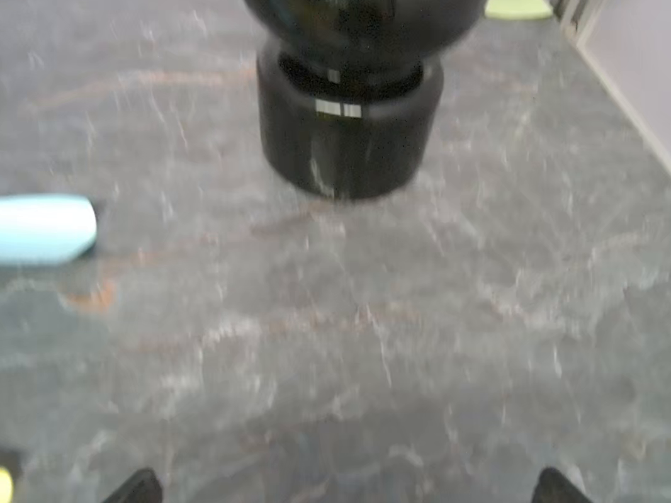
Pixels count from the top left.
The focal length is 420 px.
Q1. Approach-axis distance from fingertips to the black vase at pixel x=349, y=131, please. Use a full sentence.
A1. In the gripper's forward direction, the gap from the tips to the black vase at pixel x=349, y=131 measures 12.3cm.

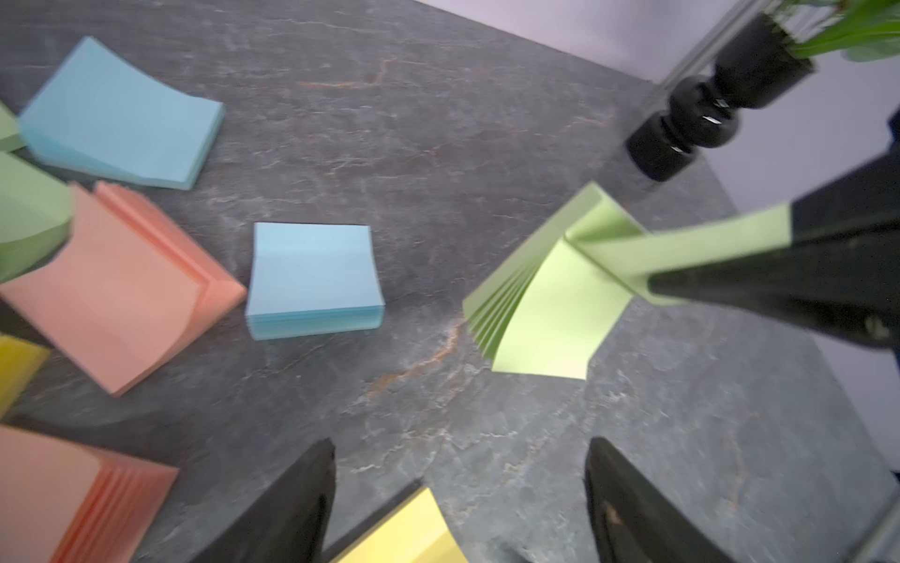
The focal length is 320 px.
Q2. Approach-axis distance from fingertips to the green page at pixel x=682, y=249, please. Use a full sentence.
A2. In the gripper's forward direction, the gap from the tips to the green page at pixel x=682, y=249 measures 3.2cm.

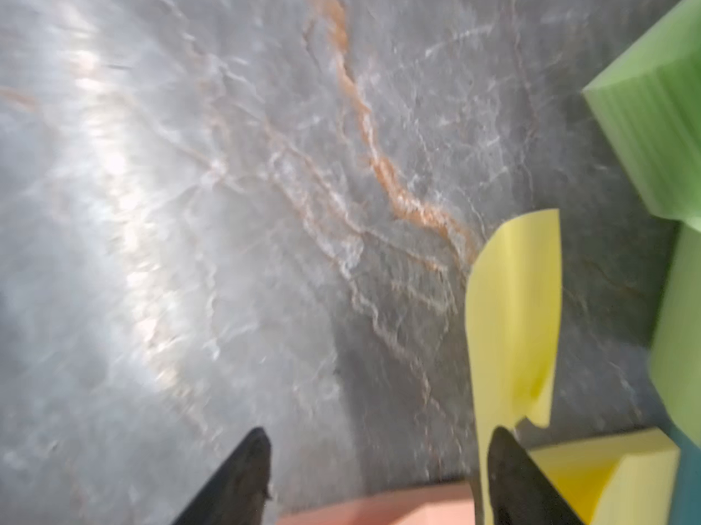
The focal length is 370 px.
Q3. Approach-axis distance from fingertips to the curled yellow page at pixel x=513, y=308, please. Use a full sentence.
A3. In the gripper's forward direction, the gap from the tips to the curled yellow page at pixel x=513, y=308 measures 4.8cm.

